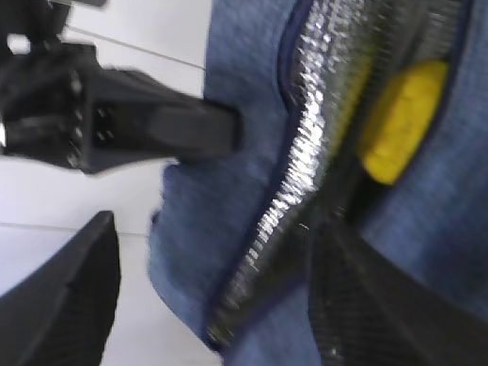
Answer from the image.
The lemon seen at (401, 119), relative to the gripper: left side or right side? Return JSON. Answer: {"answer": "right"}
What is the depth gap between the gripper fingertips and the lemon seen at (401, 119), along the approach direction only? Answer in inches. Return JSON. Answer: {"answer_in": 3.5}
